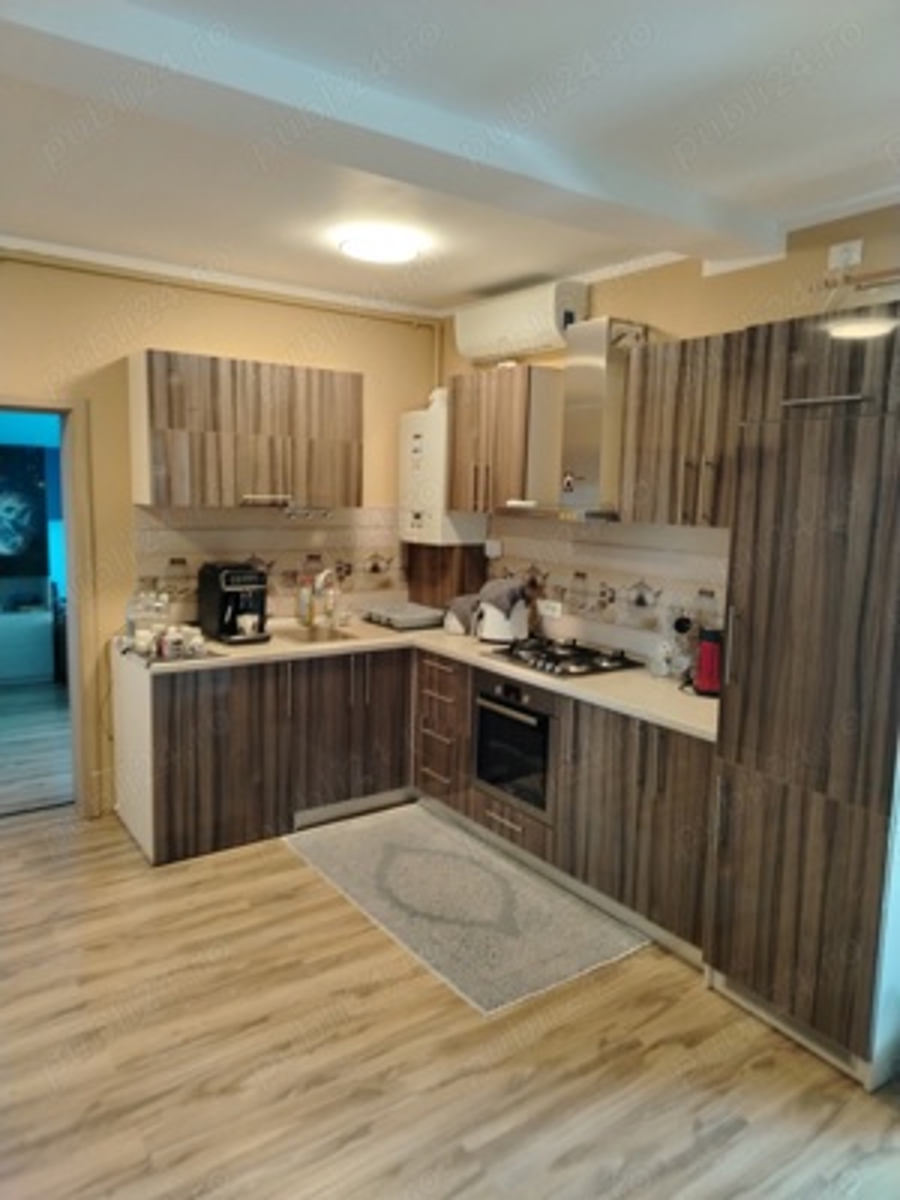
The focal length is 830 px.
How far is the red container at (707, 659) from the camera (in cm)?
326.7
